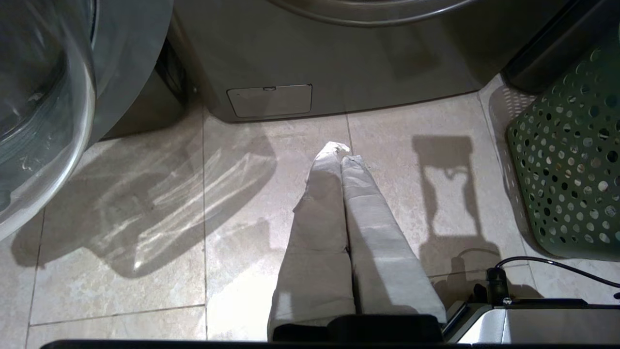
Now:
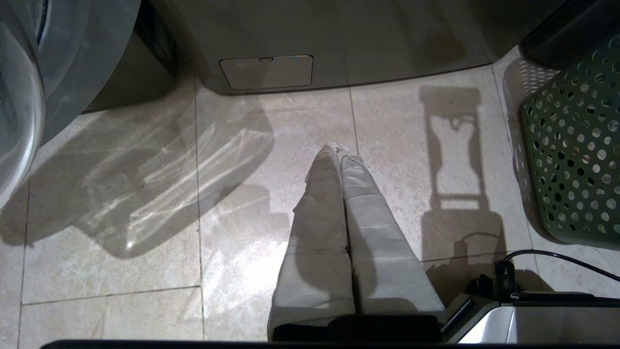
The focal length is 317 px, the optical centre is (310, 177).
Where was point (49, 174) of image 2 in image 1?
[64, 197]
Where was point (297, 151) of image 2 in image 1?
[298, 173]
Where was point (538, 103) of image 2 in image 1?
[522, 125]
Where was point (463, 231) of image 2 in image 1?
[460, 248]
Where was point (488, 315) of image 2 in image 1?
[482, 317]
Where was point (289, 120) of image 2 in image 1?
[291, 145]
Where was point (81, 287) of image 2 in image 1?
[88, 307]
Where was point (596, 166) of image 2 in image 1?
[577, 180]
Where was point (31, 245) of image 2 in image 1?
[42, 266]
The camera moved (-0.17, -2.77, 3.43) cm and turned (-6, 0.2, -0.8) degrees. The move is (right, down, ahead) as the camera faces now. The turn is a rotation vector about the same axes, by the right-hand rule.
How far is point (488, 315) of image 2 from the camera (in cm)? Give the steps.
Match in image 1: (482, 317)
Lens distortion: small
With the camera's turn undone = (482, 317) rotated by (6, -0.2, 0.8) degrees = (472, 281)
Disparity in y = 281 − 315 = -34 px
Pixels from centre = 281 − 177 = 104 px
Depth = (focal length × move down − pixels from centre × move ahead) ÷ disparity = (317 × (-2.77) − 104 × 3.43) ÷ (-34) = (-878.09 − 356.72) ÷ (-34) = -1234.81 ÷ (-34) = 36.3 cm
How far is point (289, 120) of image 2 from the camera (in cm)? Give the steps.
Match in image 1: (291, 145)
Lens distortion: small
With the camera's turn undone = (291, 145) rotated by (6, -0.2, 0.8) degrees = (290, 111)
Disparity in y = 111 − 120 = -9 px, too small to triangulate
Depth by eye ≈ 66.7 cm
